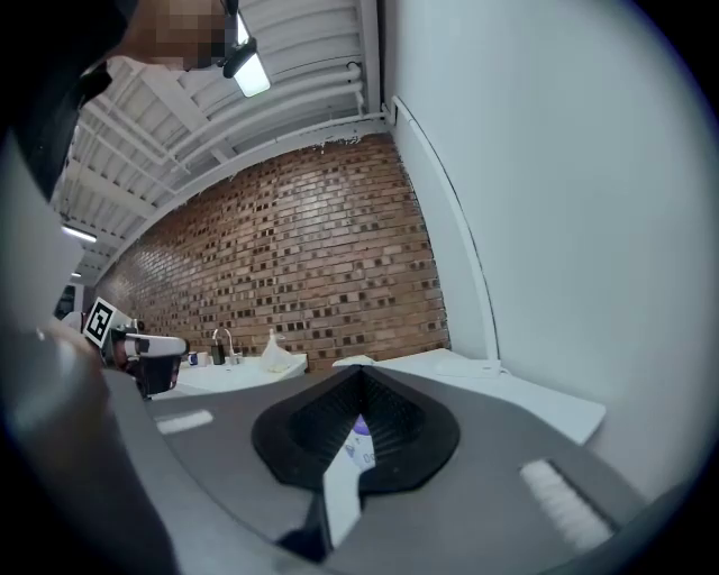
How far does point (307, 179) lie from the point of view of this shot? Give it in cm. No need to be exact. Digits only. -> 115
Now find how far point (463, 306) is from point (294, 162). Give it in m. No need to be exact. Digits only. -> 1.60
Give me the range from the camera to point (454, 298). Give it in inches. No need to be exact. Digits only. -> 31
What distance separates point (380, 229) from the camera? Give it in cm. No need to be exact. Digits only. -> 103
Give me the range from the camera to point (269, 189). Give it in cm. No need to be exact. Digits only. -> 116
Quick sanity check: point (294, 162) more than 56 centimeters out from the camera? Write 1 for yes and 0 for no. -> 1
